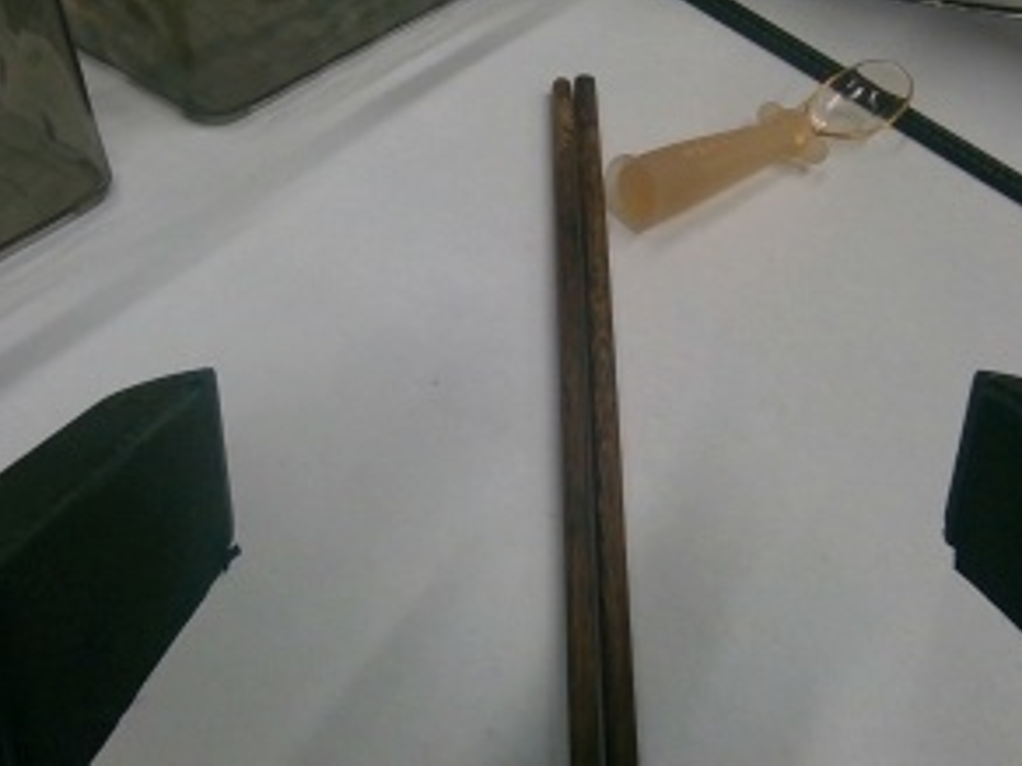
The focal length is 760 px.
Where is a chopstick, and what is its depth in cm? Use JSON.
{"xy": [596, 592], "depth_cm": 14.1}
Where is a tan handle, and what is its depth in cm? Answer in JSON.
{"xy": [663, 180], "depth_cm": 20.2}
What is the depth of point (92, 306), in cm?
16.7
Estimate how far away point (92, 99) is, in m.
0.213
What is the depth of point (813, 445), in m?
0.171
